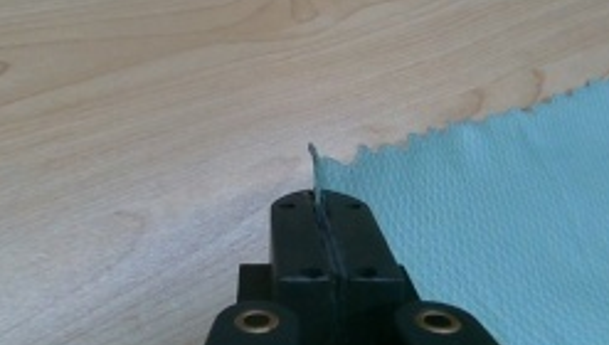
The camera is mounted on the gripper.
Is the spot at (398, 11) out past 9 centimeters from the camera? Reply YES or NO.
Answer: YES
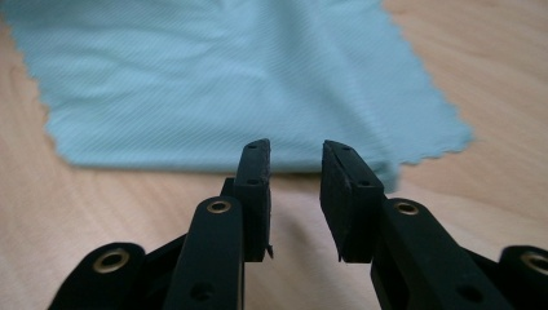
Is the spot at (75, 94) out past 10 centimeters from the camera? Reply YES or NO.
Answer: YES
